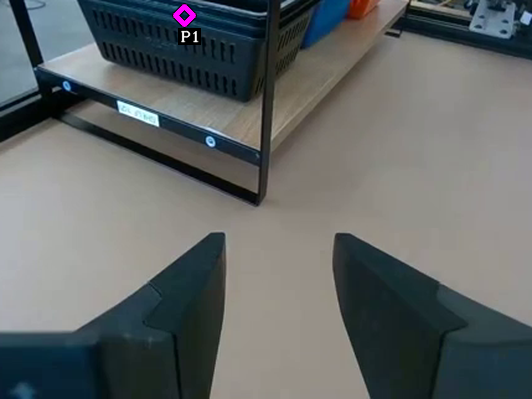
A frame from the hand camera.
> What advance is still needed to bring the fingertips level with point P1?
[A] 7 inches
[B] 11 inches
A
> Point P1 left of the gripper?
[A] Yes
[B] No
A
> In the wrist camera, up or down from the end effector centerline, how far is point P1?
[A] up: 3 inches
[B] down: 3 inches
A
